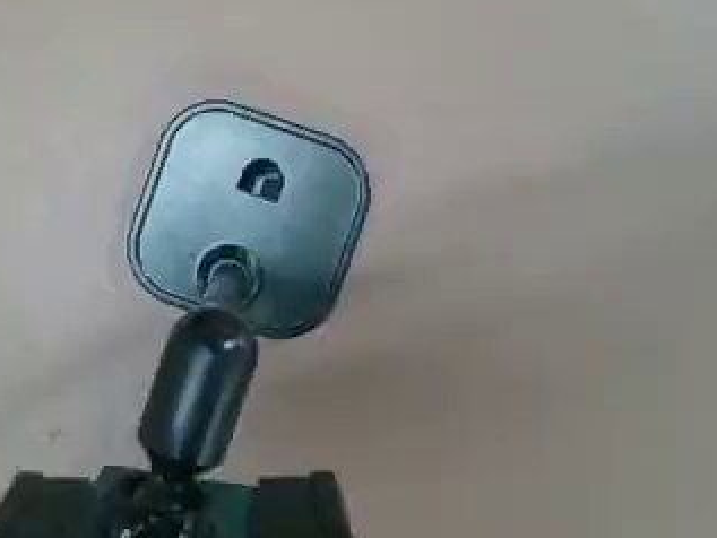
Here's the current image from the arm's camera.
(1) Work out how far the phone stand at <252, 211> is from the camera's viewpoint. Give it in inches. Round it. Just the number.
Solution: 20
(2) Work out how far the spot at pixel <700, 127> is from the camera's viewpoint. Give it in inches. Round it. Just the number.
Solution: 22
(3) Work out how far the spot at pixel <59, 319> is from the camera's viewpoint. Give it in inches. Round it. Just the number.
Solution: 20
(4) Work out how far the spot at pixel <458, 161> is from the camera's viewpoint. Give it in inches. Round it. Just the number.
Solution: 21
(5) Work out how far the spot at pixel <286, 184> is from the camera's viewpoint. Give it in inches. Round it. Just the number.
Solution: 20
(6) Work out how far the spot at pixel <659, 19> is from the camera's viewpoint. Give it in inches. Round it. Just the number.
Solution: 21
